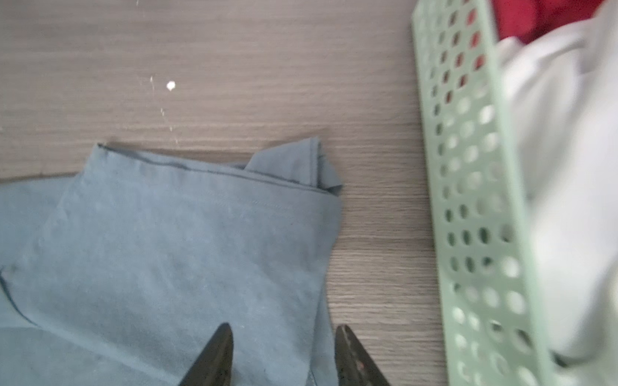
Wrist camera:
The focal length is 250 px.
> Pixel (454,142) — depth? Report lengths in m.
0.17 m.
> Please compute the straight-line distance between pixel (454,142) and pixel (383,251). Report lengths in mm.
84 mm.
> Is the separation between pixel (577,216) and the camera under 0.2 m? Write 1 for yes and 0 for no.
1
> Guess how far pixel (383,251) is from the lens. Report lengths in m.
0.19 m.
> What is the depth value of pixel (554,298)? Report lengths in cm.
11 cm.
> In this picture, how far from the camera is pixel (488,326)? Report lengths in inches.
5 in.
